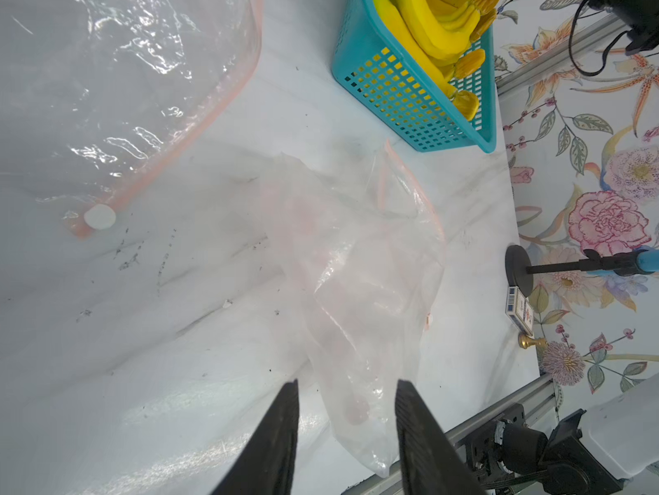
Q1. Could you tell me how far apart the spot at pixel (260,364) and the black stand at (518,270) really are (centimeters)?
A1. 57.7

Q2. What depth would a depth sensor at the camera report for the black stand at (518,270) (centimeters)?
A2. 57.6

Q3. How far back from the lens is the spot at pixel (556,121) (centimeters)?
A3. 66.5

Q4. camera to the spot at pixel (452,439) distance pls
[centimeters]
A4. 38.1

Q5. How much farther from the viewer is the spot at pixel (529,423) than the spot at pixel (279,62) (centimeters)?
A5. 22.7

